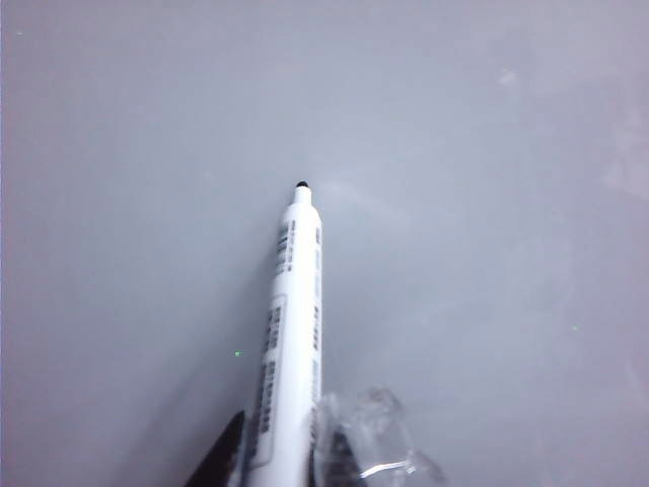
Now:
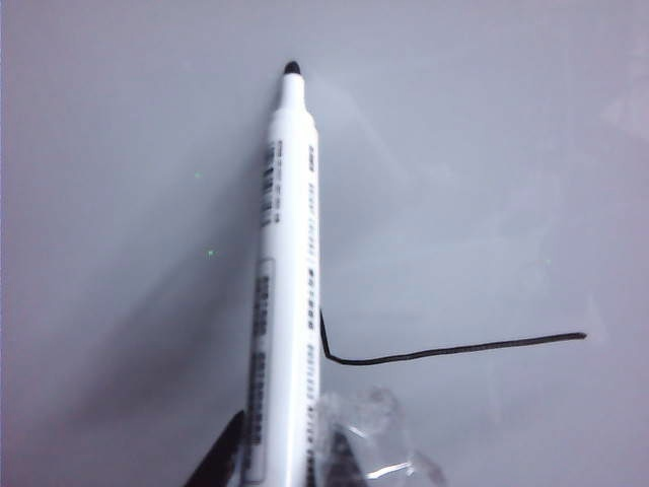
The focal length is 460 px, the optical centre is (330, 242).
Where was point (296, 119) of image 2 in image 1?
[305, 209]
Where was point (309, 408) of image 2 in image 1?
moved
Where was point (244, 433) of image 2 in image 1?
on the gripper
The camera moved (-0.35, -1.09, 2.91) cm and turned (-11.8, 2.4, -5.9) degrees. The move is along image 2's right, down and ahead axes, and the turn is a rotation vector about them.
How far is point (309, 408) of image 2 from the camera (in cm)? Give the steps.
In image 1: it moved, so can't triangulate
Depth by eye ≈ 9.0 cm
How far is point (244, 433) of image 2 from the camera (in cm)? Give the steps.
In image 1: it moves with the camera, so can't triangulate
Depth by eye ≈ 8.7 cm
